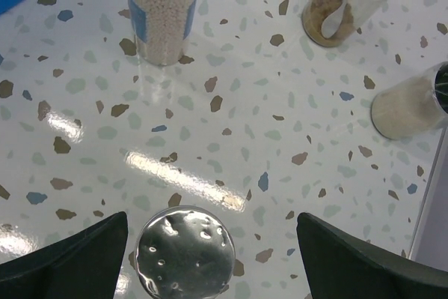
how far left or right do the fingers have to go to be in line with the pale-filled jar near (410, 105)
No need to be exact.
The left/right displacement of the pale-filled jar near (410, 105) relative to the tool tip is 21 centimetres to the right.
sideways move needed to align with the blue-labelled jar near (162, 26)? No need to be exact.
The arm's lateral step to align the jaws with the blue-labelled jar near (162, 26) is 4 centimetres to the left.
How much more forward travel do the fingers need to be level with the pale-filled jar near (410, 105)? No need to be exact.
For the fingertips to be even with the pale-filled jar near (410, 105), the arm must advance 18 centimetres.
Find the distance between the blue-labelled jar near (162, 26) and the camera. No need to be exact.
The blue-labelled jar near (162, 26) appears at a camera distance of 25 centimetres.
Check whether the silver lid sits less than 7 centimetres away from the jaw tips.
yes
